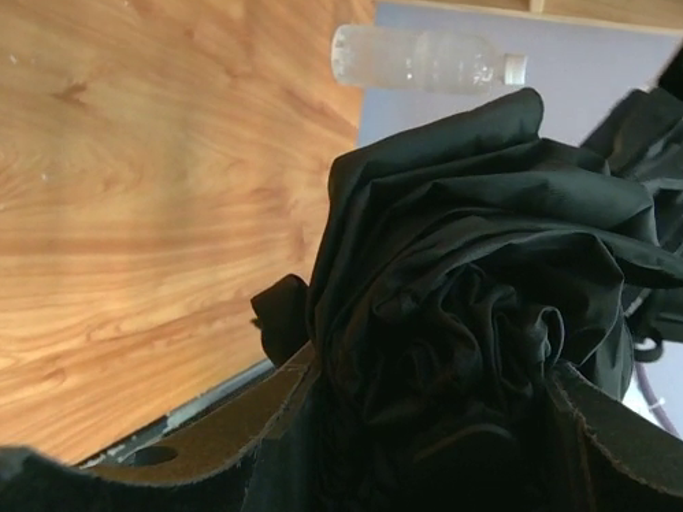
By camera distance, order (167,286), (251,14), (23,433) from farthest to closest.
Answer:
(251,14) > (167,286) > (23,433)

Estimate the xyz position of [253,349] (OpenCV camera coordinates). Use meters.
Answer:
(-0.079, 0.088, 0.572)

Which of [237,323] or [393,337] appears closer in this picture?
[393,337]

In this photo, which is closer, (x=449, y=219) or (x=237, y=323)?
(x=449, y=219)

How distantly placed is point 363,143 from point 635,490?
2.628 ft

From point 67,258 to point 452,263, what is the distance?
26.3cm

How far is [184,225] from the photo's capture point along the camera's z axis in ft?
1.405

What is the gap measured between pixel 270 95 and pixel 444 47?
0.205 metres

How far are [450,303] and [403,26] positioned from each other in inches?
29.28

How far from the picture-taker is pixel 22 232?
29.9cm

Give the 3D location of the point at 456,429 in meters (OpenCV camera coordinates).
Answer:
(0.022, 0.032, 0.108)

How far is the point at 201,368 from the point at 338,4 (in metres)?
0.409

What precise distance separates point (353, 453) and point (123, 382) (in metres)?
0.308

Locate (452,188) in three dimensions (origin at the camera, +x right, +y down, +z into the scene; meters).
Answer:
(0.027, -0.016, 0.140)

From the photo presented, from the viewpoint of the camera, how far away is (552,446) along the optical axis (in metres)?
0.100

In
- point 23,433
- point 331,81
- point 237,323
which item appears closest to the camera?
point 23,433

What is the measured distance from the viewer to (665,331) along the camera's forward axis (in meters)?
0.350

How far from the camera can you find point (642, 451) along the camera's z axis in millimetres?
71

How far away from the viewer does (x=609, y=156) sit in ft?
0.861

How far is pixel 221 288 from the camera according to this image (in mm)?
495

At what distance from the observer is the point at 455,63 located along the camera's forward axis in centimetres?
60.9

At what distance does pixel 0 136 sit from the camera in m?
0.280

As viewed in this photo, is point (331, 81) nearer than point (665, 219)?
No
